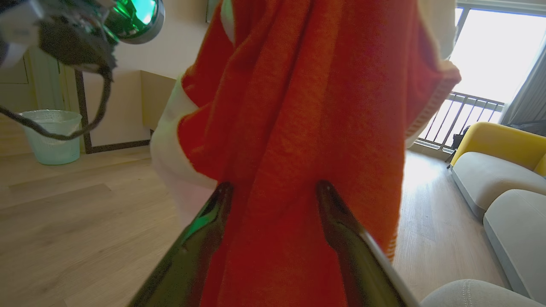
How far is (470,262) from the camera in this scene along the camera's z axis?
949 mm

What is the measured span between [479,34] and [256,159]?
383.9 cm

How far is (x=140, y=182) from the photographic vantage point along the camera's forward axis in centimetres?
104.1

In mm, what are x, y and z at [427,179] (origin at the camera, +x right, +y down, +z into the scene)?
(1401, 238, 1891)

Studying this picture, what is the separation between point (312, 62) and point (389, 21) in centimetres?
3.6

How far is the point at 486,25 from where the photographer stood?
2463 mm

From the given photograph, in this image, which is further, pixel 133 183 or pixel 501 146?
pixel 501 146

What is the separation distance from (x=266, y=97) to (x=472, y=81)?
12.179 ft

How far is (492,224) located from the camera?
1.075 meters

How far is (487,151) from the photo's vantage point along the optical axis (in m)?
1.920

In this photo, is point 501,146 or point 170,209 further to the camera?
point 501,146

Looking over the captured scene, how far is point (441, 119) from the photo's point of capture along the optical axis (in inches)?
112.33

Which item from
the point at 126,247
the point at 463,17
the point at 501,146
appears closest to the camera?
the point at 126,247

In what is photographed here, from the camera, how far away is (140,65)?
1.328m

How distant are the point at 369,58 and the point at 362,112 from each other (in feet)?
0.079

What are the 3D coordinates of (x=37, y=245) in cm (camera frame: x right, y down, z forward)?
(-74.4, 29.4, 63.1)

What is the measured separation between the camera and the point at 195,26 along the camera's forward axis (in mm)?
1493

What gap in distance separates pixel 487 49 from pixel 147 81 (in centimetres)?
374.2

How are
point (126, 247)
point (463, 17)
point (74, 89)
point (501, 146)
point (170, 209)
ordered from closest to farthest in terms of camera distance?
1. point (126, 247)
2. point (170, 209)
3. point (74, 89)
4. point (501, 146)
5. point (463, 17)

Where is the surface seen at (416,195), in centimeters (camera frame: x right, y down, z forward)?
(103.4, 30.9, 150.5)

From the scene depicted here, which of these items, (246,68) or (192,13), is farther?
(192,13)

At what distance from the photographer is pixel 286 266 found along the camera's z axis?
0.109 m

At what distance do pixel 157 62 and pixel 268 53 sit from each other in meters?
1.603
